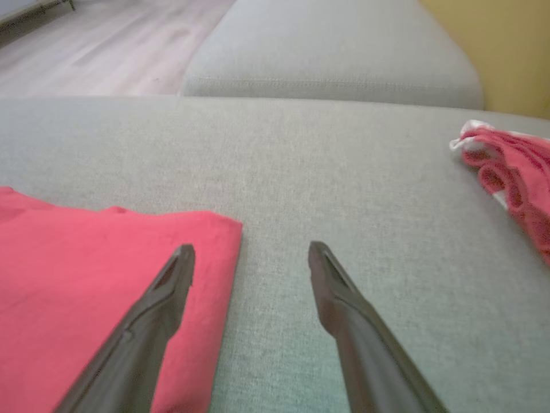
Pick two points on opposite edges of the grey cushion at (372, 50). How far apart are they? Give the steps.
Actual size ≈ 50.8 cm
Edge pixels: (204, 43), (465, 55)
Size in the image = √((465 − 204)² + (55 − 43)²) = 261 px
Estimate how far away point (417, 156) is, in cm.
26.0
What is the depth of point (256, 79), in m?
0.49
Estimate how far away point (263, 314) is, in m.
0.17
